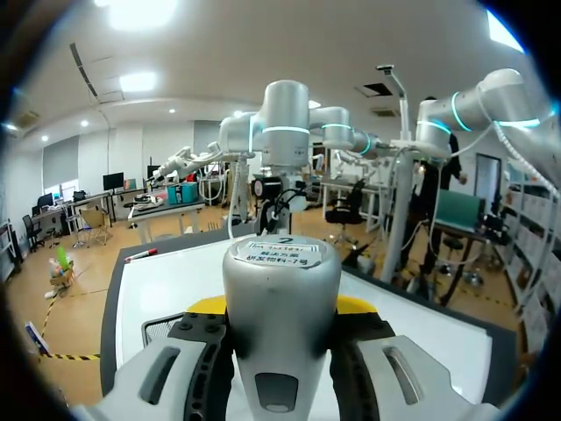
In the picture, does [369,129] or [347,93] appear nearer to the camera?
[347,93]

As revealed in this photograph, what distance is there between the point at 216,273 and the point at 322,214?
384.0 centimetres

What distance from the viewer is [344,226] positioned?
95.60 inches

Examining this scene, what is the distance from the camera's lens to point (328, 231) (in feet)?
10.15

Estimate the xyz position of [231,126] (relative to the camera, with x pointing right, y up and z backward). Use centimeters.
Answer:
(-13.0, 22.0, -40.1)

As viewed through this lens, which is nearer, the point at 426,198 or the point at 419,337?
the point at 419,337

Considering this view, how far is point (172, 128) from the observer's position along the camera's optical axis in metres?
3.85

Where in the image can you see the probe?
(280,289)

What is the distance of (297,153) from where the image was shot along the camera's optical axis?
34.8 centimetres

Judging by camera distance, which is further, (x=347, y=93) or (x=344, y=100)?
(x=344, y=100)

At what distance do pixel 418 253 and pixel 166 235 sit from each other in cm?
329.6

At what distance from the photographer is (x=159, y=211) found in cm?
122.6

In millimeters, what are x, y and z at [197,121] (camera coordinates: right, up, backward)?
(-2417, 2648, -4224)

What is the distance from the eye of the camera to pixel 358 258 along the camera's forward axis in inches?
52.06

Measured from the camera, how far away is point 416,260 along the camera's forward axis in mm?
1794

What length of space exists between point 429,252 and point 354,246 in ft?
3.37

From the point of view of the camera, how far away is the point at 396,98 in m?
2.60

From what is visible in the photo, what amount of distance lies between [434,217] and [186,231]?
9.656 feet
